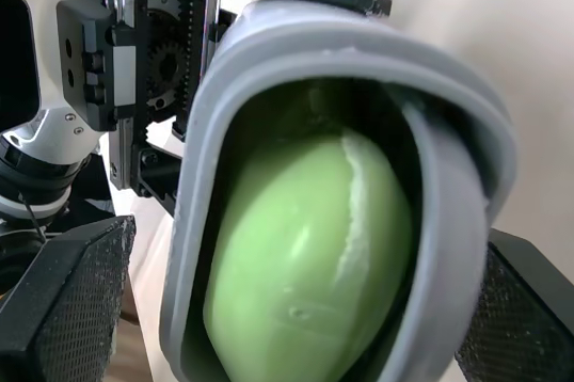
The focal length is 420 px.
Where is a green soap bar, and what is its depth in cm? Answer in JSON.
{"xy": [312, 253], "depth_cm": 5.5}
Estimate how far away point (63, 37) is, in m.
0.135
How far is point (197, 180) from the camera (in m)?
0.061
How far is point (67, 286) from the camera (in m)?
0.064
